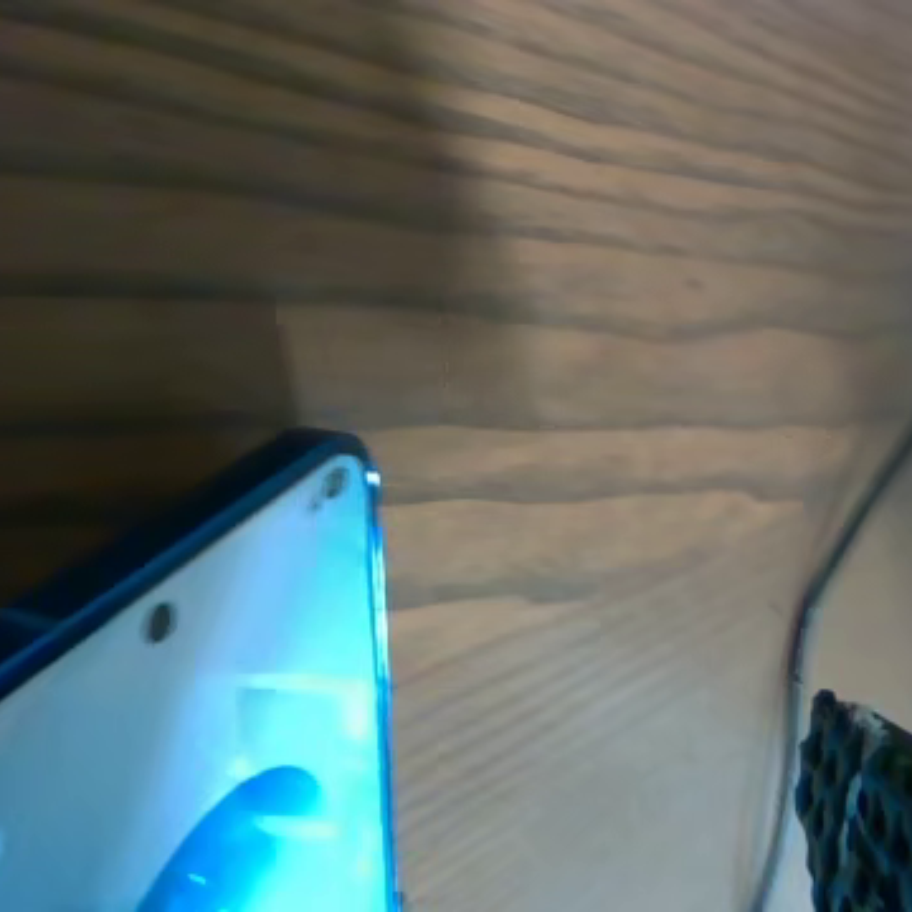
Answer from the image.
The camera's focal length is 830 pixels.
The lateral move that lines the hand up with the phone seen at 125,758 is 3.0 cm to the left.
